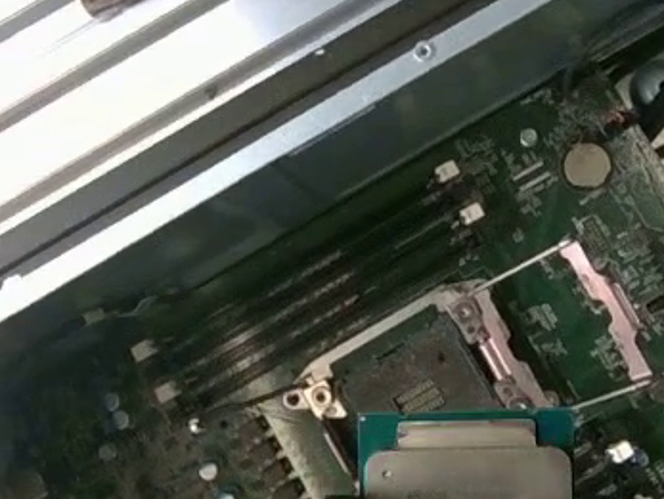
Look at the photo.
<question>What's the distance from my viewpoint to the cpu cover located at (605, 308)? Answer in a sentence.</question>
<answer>Along the camera's viewing axis, the cpu cover located at (605, 308) is 31.7 centimetres out.</answer>
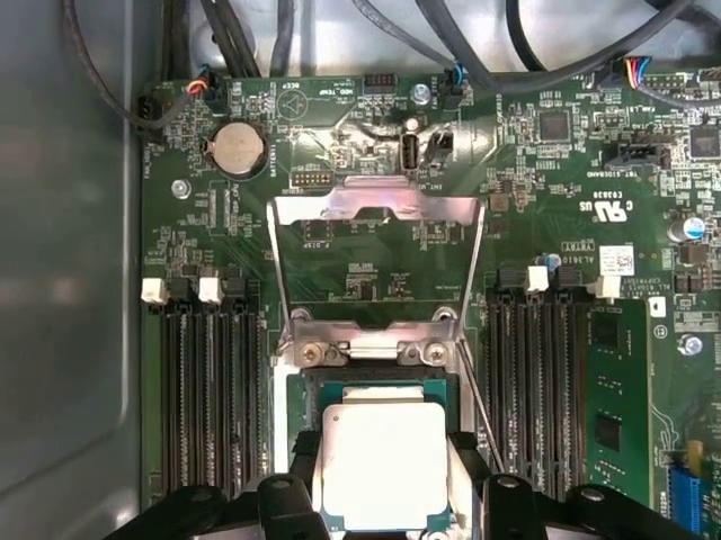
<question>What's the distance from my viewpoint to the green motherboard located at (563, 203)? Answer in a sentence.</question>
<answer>Along the camera's viewing axis, the green motherboard located at (563, 203) is 17.2 centimetres out.</answer>
